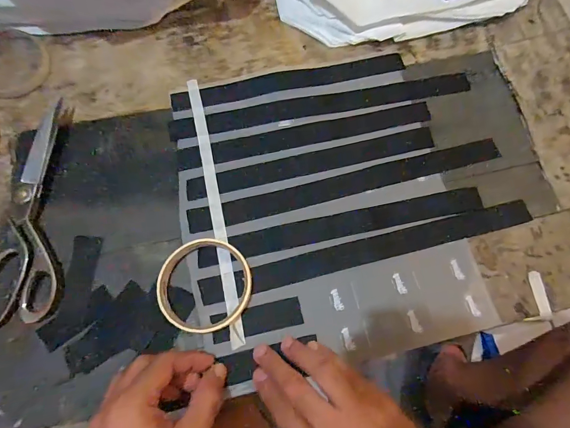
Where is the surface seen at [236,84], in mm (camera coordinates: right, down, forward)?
(-57, -155, 413)

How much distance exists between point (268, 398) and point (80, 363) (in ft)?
0.564

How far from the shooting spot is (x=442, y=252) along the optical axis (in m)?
0.342

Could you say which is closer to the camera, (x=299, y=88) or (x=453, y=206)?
(x=453, y=206)

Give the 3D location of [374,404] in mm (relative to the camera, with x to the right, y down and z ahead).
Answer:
(69, 145, 265)

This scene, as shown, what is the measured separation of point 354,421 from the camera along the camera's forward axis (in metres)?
0.258

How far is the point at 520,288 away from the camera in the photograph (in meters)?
0.331

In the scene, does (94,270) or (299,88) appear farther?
(299,88)

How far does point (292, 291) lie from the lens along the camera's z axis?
33.8 cm

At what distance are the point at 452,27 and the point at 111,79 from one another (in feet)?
1.392

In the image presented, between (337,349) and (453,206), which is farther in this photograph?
(453,206)

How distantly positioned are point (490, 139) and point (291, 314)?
0.950 feet

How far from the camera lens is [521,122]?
0.383 m

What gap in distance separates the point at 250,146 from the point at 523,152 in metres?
0.306

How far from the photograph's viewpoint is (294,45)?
0.428 meters

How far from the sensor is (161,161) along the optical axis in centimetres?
38.6

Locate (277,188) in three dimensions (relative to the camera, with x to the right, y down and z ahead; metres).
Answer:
(-0.007, -0.028, 0.384)

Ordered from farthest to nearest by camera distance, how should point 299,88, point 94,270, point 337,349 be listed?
point 299,88 → point 94,270 → point 337,349

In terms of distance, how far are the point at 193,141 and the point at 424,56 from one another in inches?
11.65

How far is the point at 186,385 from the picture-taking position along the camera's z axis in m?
0.304

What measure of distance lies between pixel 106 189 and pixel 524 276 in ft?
1.438

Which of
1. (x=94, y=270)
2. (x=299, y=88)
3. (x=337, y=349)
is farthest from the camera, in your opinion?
(x=299, y=88)

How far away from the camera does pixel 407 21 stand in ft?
1.366
